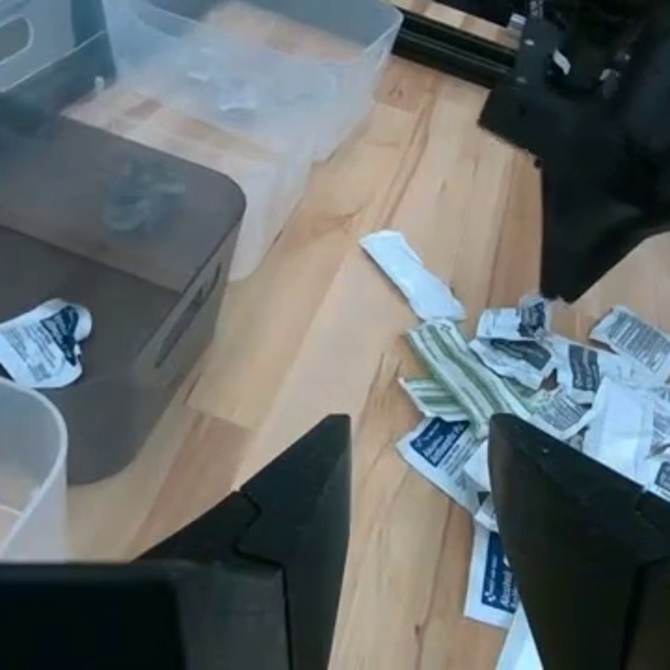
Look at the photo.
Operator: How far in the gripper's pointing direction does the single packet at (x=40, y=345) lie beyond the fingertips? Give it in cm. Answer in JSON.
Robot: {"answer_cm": 16.5}
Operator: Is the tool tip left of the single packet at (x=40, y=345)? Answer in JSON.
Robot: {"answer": false}
